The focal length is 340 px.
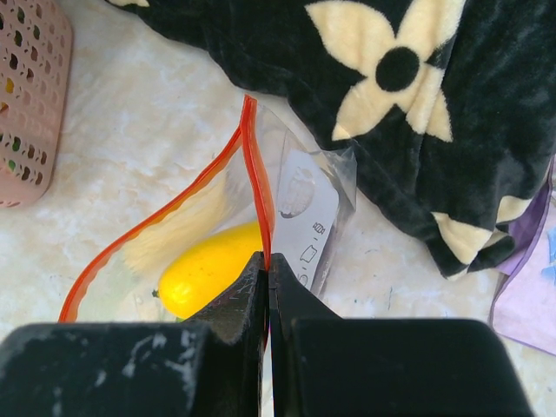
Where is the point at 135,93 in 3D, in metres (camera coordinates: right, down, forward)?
(-0.164, -0.137, 0.392)

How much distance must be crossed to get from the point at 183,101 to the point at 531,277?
0.43 metres

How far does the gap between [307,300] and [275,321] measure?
1.5cm

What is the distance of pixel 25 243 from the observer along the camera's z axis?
14.29 inches

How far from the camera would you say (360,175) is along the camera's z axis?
1.132ft

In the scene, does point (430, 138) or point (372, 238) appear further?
point (372, 238)

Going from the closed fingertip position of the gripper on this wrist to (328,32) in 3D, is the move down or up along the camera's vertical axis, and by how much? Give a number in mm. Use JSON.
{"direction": "up", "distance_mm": 160}

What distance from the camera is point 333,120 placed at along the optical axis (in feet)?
1.08

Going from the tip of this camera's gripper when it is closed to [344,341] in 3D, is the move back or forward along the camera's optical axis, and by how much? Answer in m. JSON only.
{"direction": "back", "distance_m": 0.116}

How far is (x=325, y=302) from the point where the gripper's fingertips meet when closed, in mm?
243

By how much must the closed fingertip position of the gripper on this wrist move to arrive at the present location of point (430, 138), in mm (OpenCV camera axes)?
(128, -79, 126)

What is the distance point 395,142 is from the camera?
295 mm

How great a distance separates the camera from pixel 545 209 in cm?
36.4

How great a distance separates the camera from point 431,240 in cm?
35.1

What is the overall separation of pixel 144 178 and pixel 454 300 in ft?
1.22

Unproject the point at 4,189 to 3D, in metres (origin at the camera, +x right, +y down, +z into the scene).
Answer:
(-0.245, -0.019, 0.302)

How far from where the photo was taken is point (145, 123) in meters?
0.39

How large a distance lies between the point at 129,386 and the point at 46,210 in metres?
0.41

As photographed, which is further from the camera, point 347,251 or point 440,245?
point 347,251

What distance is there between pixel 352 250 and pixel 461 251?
109 millimetres

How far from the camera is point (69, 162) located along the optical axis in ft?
1.24

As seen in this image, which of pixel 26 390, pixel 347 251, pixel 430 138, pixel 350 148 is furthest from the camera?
pixel 347 251

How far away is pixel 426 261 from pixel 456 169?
138 millimetres

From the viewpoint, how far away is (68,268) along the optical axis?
36.2 cm

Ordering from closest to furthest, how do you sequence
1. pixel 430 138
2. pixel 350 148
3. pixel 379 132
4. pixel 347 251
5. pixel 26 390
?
pixel 26 390 < pixel 430 138 < pixel 379 132 < pixel 350 148 < pixel 347 251

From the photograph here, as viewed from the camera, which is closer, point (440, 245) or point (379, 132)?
point (379, 132)

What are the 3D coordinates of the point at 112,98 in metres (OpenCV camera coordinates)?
(-0.191, -0.130, 0.390)
